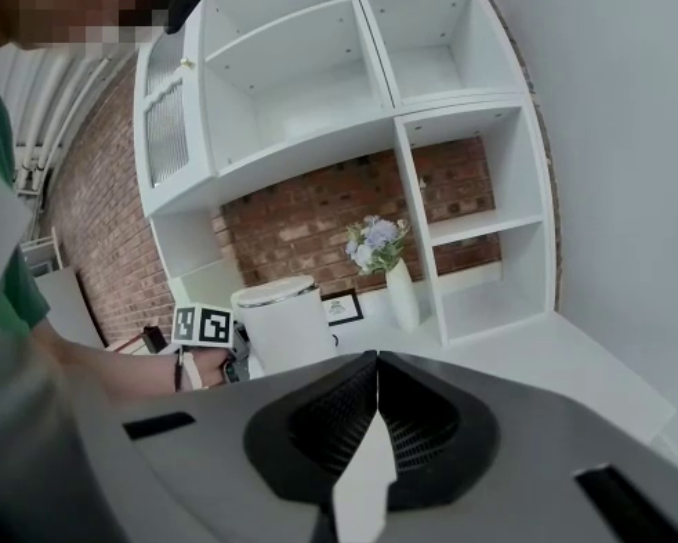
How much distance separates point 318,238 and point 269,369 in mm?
528

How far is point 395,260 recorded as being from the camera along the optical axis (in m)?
0.505

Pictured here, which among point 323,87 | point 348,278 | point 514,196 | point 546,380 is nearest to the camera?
point 546,380

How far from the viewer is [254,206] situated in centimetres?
78.3

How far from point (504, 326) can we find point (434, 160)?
56.2 cm

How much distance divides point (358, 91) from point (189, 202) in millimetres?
609

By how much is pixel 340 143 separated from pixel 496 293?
24.62 inches

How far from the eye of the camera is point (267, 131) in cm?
61.2

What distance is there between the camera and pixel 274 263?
0.844m

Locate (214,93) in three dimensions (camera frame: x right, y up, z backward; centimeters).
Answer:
(-35.0, 44.9, -40.8)

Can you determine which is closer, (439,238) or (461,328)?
(439,238)

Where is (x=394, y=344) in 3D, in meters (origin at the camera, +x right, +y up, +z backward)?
(0.147, -0.204, -0.548)

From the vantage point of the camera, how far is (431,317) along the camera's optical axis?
0.588m

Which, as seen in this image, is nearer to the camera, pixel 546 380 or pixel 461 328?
pixel 546 380

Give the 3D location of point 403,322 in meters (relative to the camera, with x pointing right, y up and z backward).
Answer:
(0.182, -0.150, -0.572)

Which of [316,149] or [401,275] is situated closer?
[316,149]

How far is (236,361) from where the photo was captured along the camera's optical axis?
354mm

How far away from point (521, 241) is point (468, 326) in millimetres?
278

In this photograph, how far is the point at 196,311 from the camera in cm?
31.0

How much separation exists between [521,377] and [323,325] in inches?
15.26

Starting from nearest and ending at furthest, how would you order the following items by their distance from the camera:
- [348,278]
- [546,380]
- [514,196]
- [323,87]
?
[546,380], [514,196], [323,87], [348,278]

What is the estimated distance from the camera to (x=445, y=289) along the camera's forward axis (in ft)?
2.149

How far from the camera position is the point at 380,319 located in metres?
0.684
